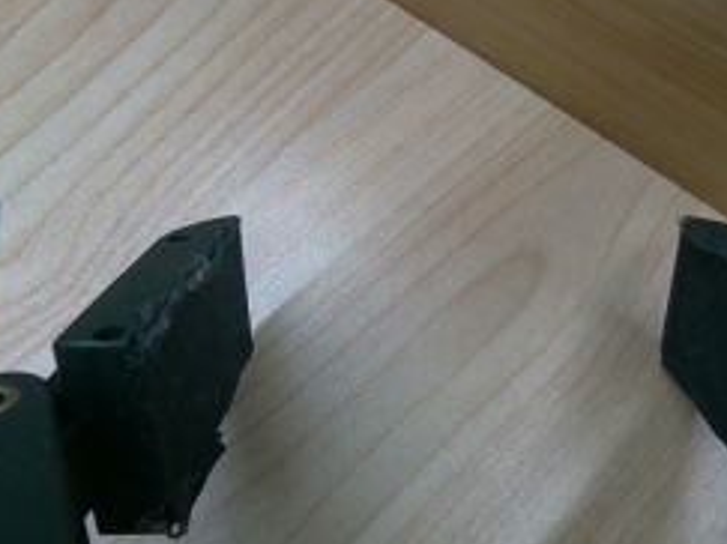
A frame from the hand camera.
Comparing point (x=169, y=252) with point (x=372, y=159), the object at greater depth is point (x=372, y=159).
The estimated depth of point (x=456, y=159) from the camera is 4.7 inches.
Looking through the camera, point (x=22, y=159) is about 4.8 inches away.
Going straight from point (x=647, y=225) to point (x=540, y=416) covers 1.6 inches.
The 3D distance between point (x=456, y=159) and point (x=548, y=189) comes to 0.7 inches.
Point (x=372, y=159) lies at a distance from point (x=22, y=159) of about 2.5 inches.
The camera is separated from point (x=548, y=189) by 4.5 inches.
